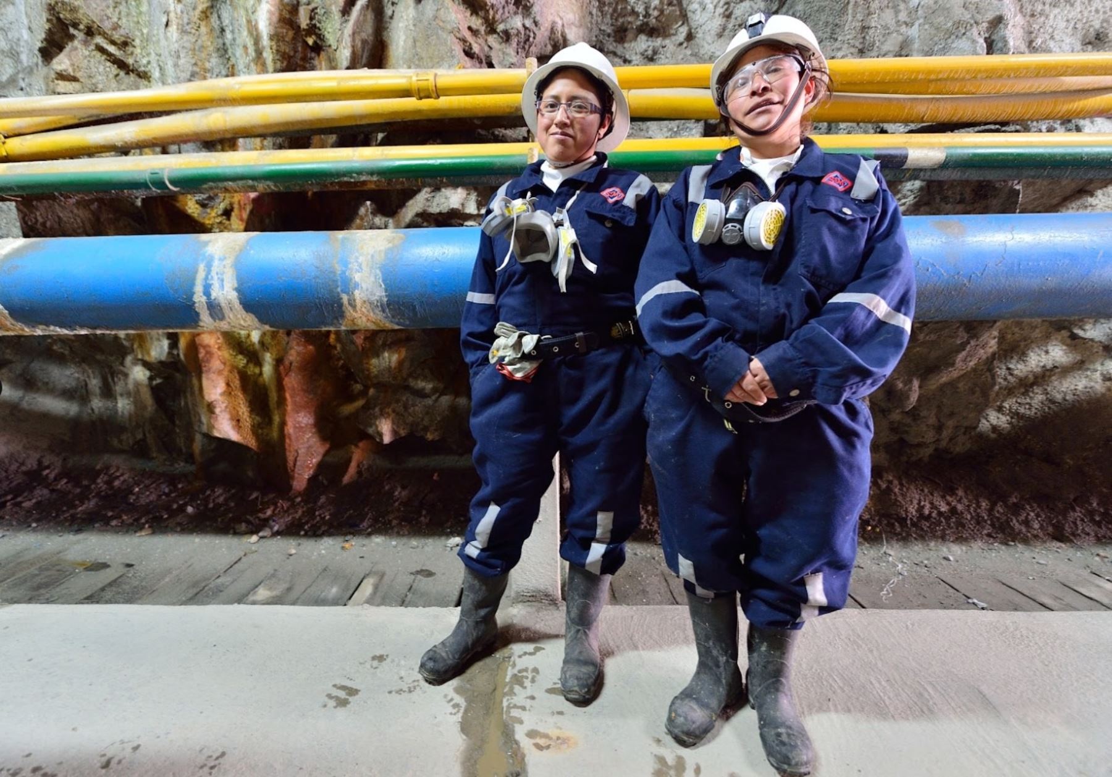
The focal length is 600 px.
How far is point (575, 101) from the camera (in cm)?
137.7
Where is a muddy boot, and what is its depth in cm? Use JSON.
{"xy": [708, 670], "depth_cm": 139.1}
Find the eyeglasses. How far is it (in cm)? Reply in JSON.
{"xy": [765, 70], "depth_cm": 122.2}
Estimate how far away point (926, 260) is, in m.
1.602
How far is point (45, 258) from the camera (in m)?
1.771
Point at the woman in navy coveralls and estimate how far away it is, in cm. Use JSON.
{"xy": [558, 364], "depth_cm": 141.6}
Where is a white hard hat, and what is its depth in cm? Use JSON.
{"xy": [764, 37], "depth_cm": 120.7}
